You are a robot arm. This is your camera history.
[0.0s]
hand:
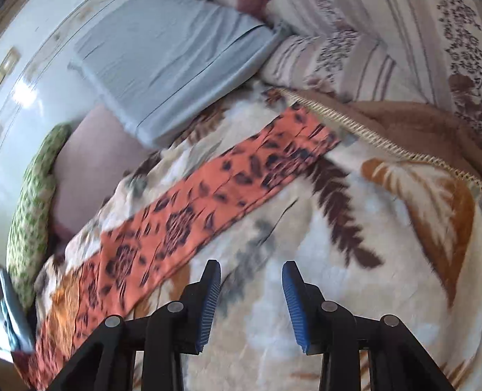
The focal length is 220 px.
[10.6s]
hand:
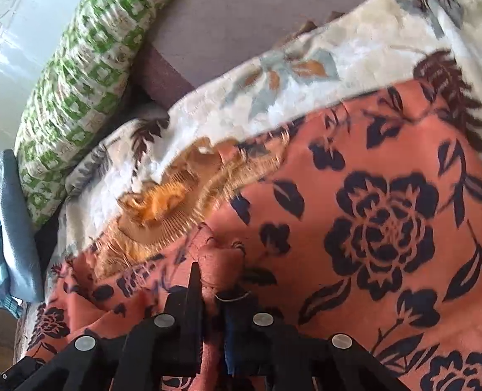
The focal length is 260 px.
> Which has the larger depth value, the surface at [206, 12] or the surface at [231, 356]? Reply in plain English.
The surface at [206, 12].
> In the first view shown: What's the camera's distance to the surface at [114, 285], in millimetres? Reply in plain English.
It's 281 mm away.
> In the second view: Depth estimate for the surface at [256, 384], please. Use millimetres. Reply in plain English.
128 mm, roughly.
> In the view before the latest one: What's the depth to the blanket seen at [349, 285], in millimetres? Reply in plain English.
Its depth is about 153 mm.
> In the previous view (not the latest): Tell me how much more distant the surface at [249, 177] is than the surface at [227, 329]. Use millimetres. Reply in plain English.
Looks like 85 mm.
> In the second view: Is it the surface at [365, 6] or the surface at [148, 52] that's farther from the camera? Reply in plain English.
The surface at [148, 52] is farther.
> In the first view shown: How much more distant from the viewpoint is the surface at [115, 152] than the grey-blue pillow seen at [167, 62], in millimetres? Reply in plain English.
136 mm, approximately.
